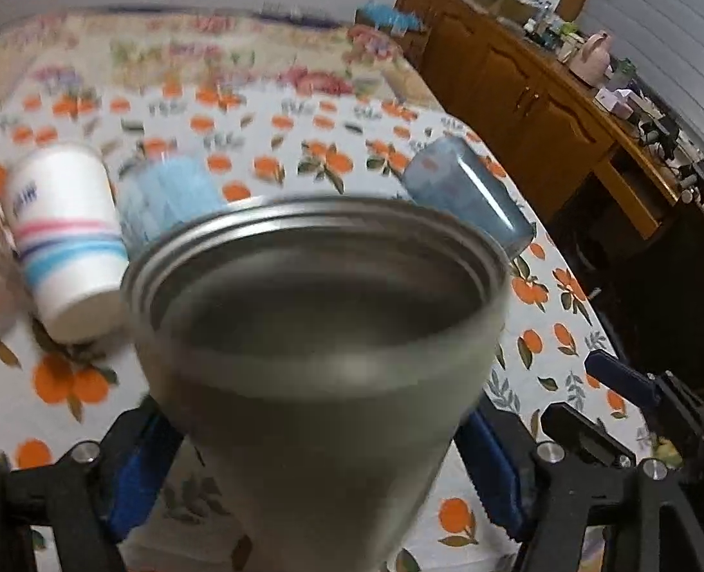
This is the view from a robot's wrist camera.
depth at the pale green cup at pixel (325,393): 0.06 m
depth at the point at (121,71): 0.72 m
depth at the point at (629,129): 1.10 m
depth at the point at (343,84): 0.98 m
depth at the point at (580,307): 0.34 m
depth at the striped paper cup at pixel (68,239): 0.14 m
depth separation the point at (269,391) to the point at (552,343): 0.24 m
